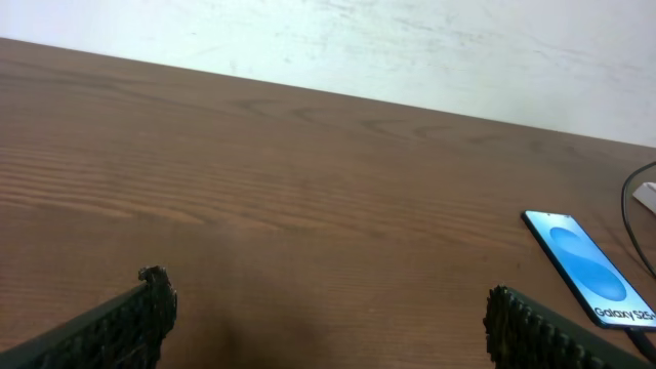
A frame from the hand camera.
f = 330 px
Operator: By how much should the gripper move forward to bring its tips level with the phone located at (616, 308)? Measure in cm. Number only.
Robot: 17.0
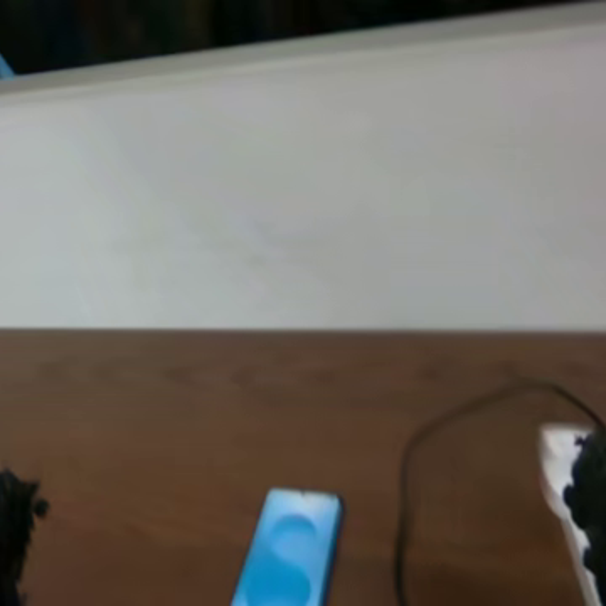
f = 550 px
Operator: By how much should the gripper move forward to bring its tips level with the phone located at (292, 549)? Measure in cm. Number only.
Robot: 26.8
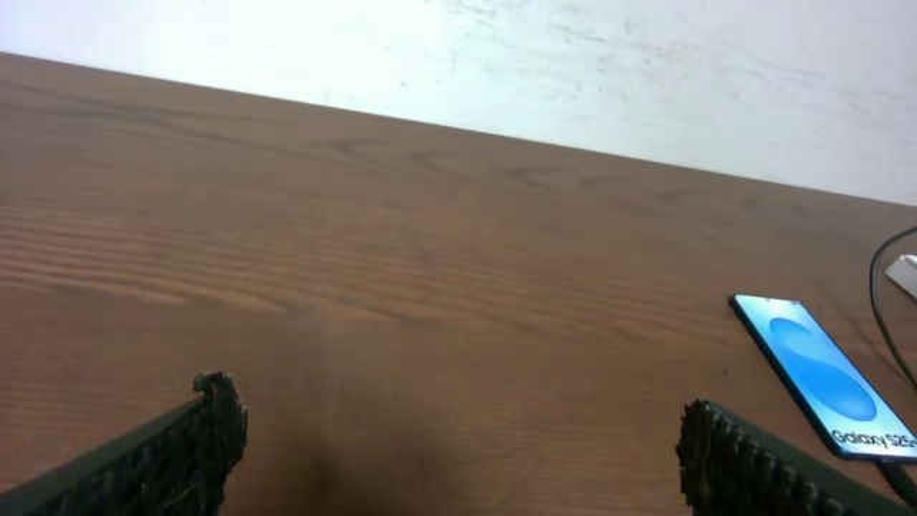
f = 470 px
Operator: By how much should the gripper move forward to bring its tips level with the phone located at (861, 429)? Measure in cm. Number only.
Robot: 17.1
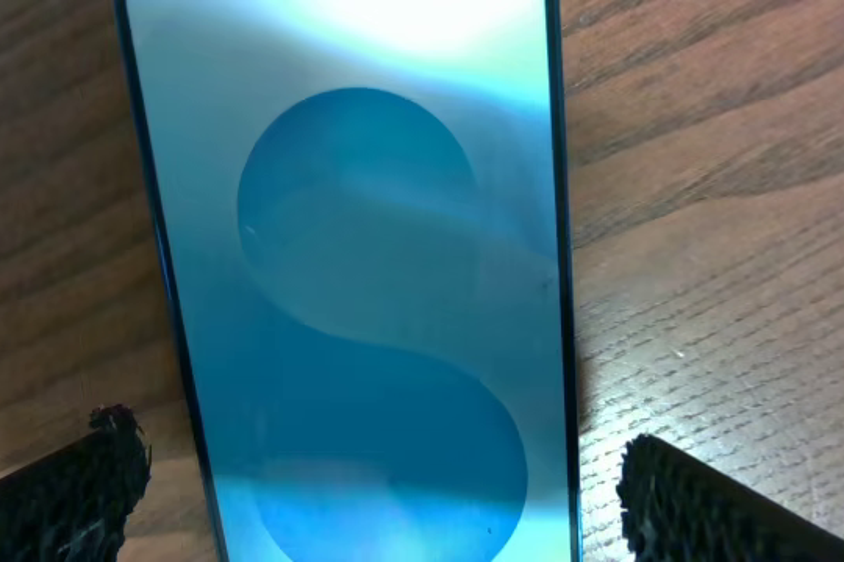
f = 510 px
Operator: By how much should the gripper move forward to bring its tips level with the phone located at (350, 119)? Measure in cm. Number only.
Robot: 2.3
